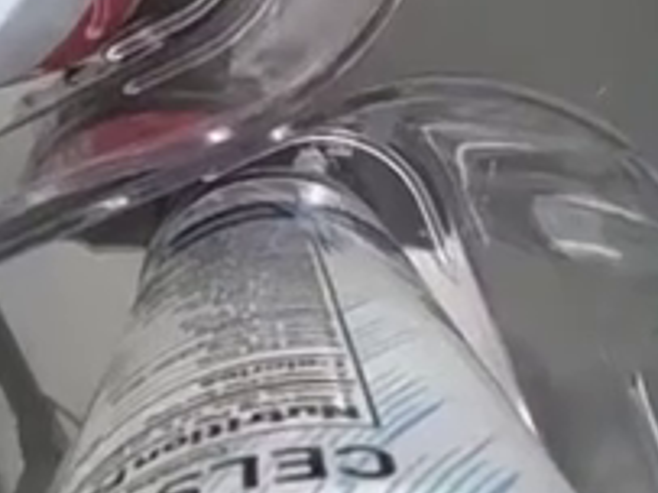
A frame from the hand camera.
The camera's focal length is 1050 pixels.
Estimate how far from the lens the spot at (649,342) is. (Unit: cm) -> That's 23.4 cm.
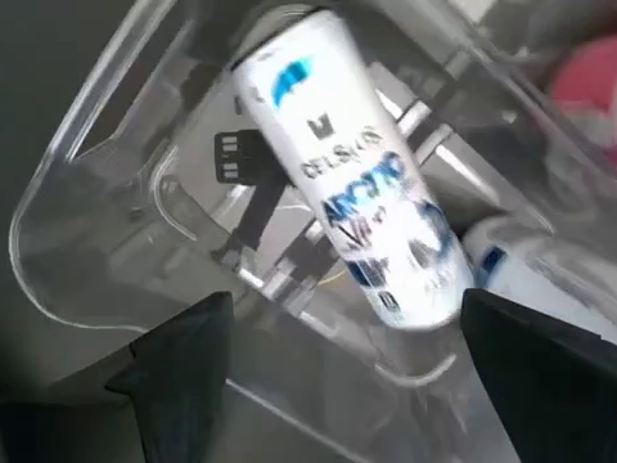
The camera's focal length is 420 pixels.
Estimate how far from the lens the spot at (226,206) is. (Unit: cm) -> That's 24.9 cm.
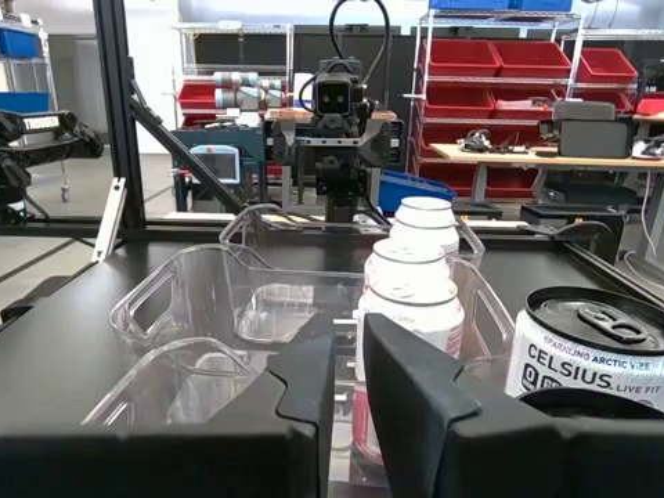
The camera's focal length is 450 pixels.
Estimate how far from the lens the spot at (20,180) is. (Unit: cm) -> That's 76.6 cm.
